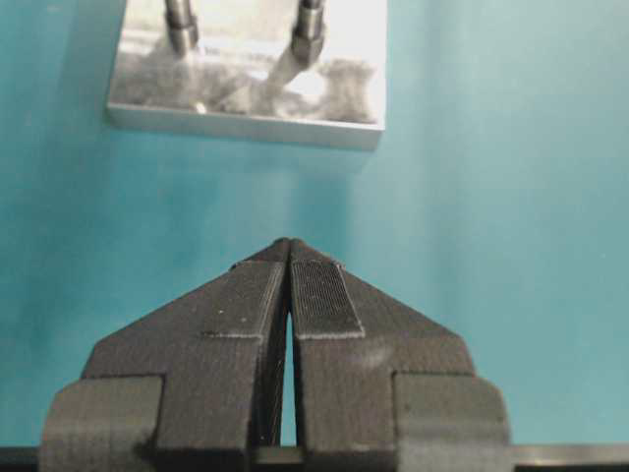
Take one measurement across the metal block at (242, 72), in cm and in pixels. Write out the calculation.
Real span ≈ 14.9 cm
Opposite edges: (113, 71), (385, 74)
Apparent span = √((385 - 113)² + (74 - 71)²) = 272 px
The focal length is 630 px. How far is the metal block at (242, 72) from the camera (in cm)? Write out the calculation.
Depth = focal length × real span / apparent span = 630 × 14.9 / 272 = 34.5 cm
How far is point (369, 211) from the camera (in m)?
0.340
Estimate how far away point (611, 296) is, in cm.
33.1
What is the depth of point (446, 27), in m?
0.390
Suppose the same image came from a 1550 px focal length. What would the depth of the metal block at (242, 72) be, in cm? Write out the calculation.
Depth = focal length × real span / apparent span = 1550 × 14.9 / 272 = 84.9 cm
